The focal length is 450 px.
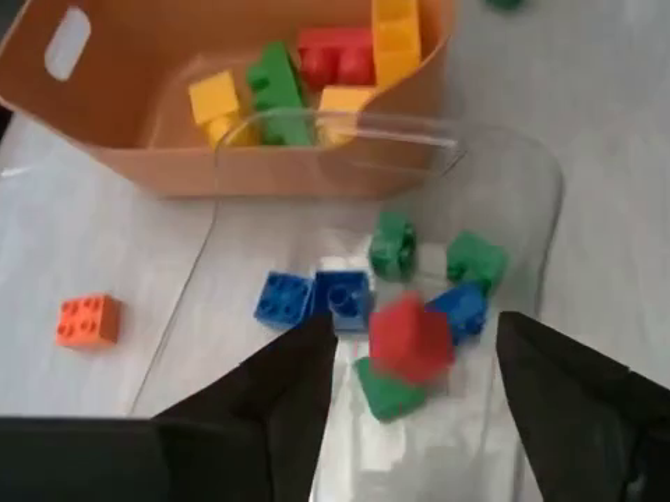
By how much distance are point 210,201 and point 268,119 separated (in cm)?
8.0

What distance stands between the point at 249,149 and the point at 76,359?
196mm

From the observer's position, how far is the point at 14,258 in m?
0.38

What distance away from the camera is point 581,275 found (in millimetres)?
276

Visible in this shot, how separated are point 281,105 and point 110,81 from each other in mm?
138

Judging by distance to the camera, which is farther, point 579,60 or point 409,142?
point 579,60

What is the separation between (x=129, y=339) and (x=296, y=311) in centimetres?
13.0

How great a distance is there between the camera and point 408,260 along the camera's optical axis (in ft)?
0.93

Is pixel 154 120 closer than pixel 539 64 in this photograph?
No

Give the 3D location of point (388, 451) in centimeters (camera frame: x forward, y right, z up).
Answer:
(25.7, 3.1, -11.5)

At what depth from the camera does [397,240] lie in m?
0.28

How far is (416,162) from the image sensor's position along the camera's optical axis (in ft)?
0.99

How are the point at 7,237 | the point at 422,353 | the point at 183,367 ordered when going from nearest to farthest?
the point at 422,353
the point at 183,367
the point at 7,237

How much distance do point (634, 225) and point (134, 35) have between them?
406 mm

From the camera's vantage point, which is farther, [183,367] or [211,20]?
[211,20]

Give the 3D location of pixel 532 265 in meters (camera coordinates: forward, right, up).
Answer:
(0.286, 0.128, -0.010)

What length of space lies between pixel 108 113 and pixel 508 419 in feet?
1.19

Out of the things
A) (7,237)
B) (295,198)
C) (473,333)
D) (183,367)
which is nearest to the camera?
(473,333)

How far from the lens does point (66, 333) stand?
1.021 ft

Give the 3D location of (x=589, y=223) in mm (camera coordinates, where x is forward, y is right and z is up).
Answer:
(289, 169, 18)

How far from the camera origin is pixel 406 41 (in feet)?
1.05

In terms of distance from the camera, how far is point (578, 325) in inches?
10.37

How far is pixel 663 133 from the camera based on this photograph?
0.31 metres
